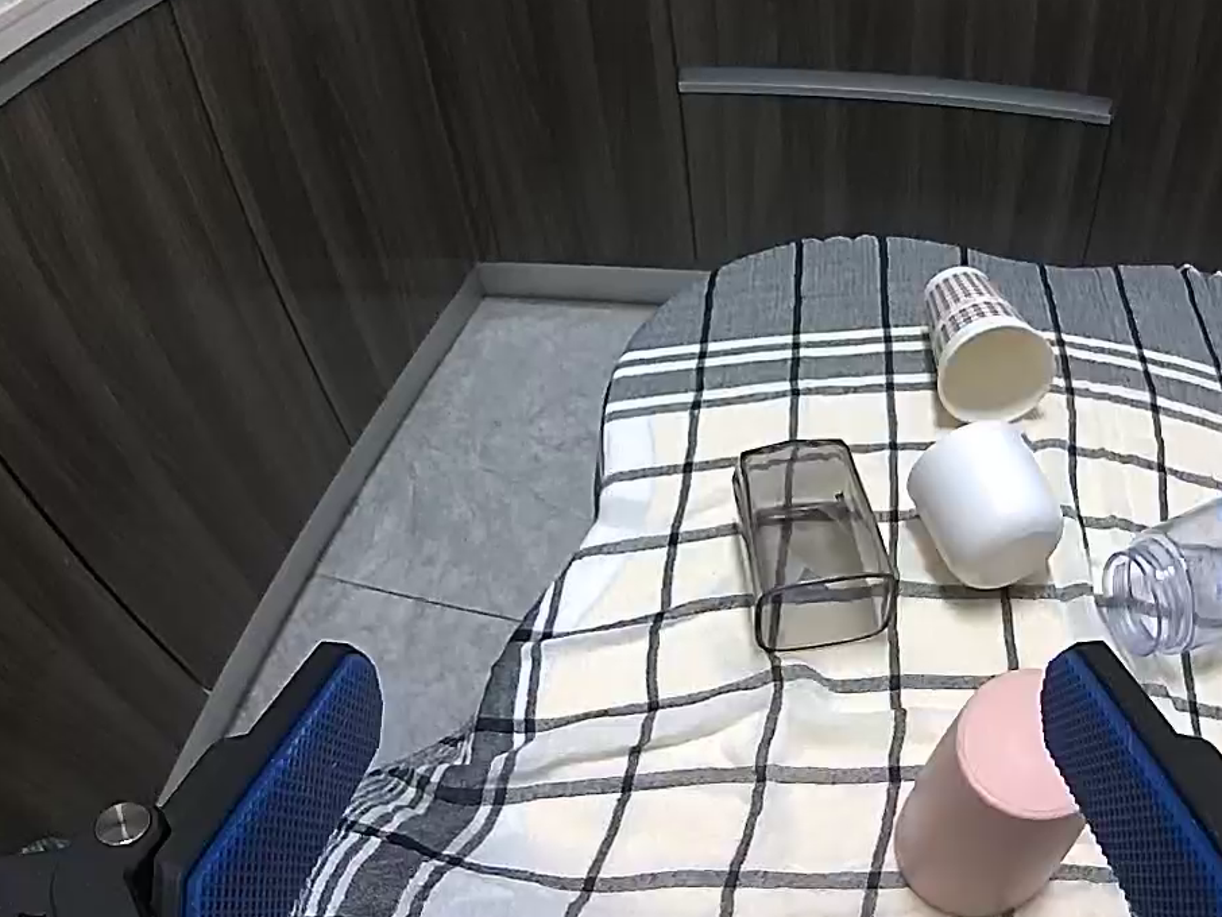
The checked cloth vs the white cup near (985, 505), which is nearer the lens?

The checked cloth.

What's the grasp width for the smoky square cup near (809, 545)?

7.3 centimeters.

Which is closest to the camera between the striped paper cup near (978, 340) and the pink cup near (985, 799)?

The pink cup.

